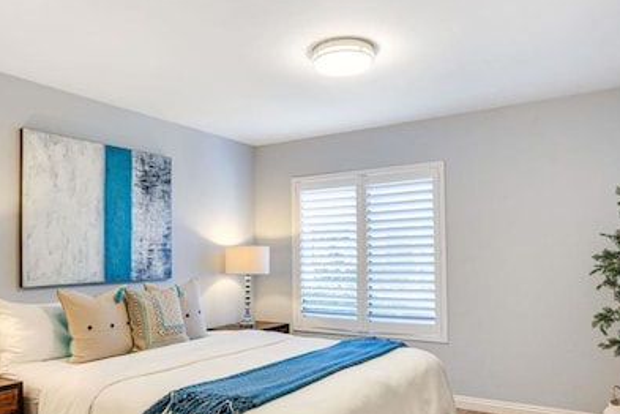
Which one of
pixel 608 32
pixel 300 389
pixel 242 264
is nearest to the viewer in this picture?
pixel 300 389

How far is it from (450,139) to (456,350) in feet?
5.97

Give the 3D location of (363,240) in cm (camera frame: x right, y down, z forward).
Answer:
(51, 33, 500)

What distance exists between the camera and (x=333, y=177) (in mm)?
5230

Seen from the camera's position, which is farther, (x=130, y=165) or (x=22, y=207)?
(x=130, y=165)

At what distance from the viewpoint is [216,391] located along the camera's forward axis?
2318mm

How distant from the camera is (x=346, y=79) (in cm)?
374

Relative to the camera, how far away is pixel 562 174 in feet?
13.7

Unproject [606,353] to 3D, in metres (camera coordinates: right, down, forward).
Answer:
(2.19, 1.09, 3.90)

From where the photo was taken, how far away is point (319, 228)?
5283 mm

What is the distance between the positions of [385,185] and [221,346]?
228 centimetres

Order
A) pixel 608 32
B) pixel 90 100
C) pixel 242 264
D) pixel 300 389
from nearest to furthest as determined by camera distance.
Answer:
pixel 300 389
pixel 608 32
pixel 90 100
pixel 242 264

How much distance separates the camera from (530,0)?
2639mm

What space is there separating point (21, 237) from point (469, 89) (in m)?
3.32

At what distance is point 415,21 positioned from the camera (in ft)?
9.24

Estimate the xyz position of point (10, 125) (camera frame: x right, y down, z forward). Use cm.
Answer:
(-200, -54, 344)

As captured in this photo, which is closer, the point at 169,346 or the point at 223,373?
the point at 223,373

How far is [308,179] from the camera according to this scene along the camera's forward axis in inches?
212

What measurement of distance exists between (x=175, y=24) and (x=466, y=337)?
3342 millimetres

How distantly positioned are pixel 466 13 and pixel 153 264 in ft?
9.88

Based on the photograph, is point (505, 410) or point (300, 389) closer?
point (300, 389)

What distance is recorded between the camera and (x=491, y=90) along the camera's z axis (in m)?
4.01

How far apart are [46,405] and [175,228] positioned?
2.23 meters
